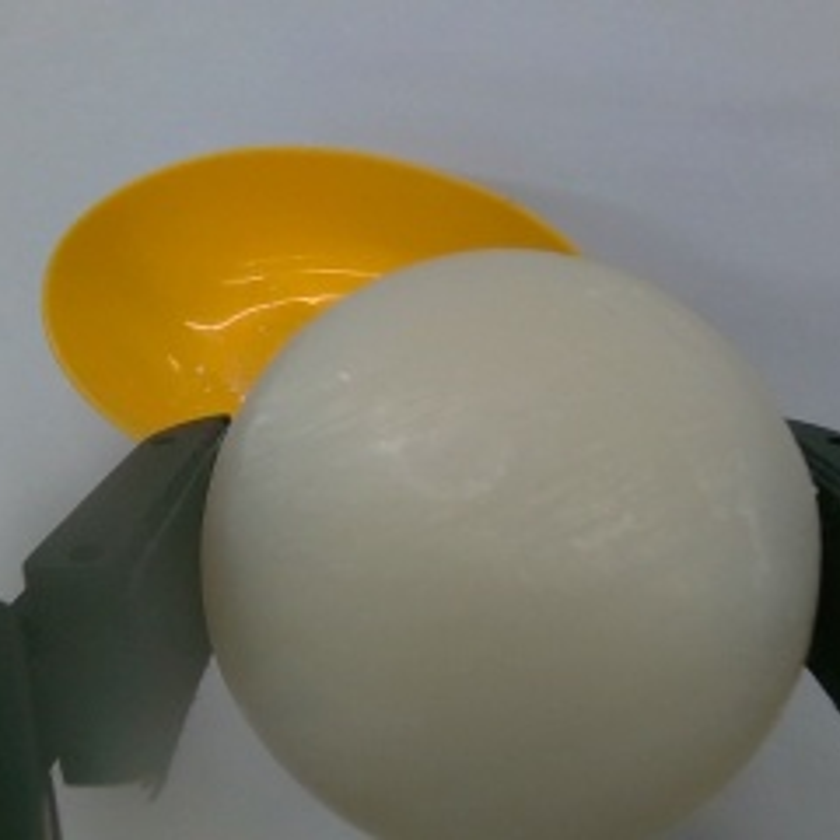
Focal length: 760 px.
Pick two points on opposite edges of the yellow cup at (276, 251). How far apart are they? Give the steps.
Physical size ≈ 8.9 cm
Opposite edges: (56, 356), (439, 175)
Size in the image = √((439 - 56)² + (356 - 175)²) = 424 px
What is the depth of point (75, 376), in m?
0.16
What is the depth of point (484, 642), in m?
0.07
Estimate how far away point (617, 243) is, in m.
0.21
